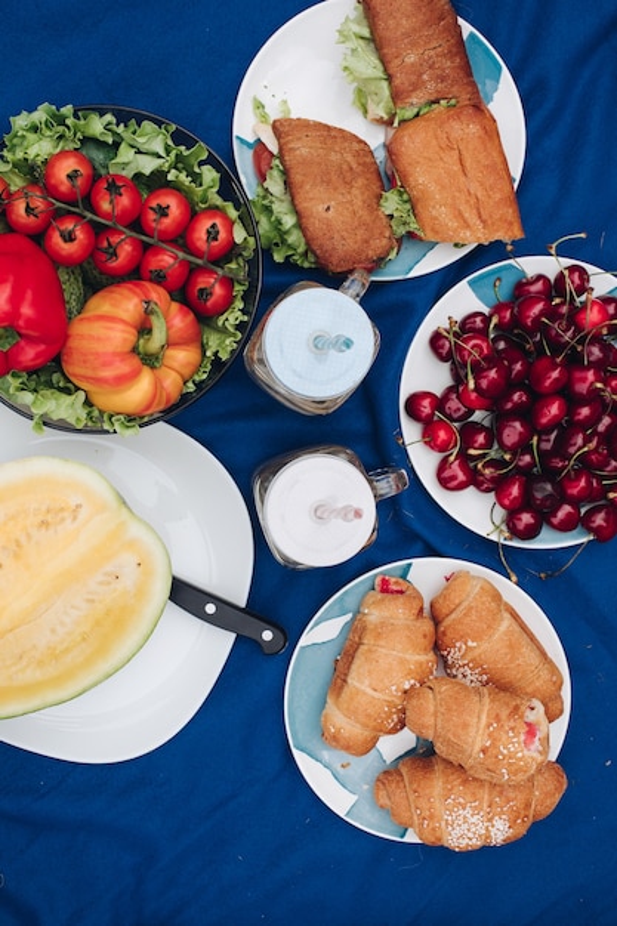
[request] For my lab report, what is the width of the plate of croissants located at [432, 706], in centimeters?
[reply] 20.5 centimeters
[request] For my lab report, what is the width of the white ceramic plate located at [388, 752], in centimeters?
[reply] 20.1 centimeters
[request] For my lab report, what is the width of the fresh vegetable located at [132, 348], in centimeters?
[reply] 8.7 centimeters
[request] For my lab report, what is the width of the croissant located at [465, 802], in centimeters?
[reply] 5.5 centimeters
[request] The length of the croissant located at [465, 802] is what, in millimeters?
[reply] 128 millimeters
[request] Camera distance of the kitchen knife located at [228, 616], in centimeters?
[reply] 92.3 centimeters
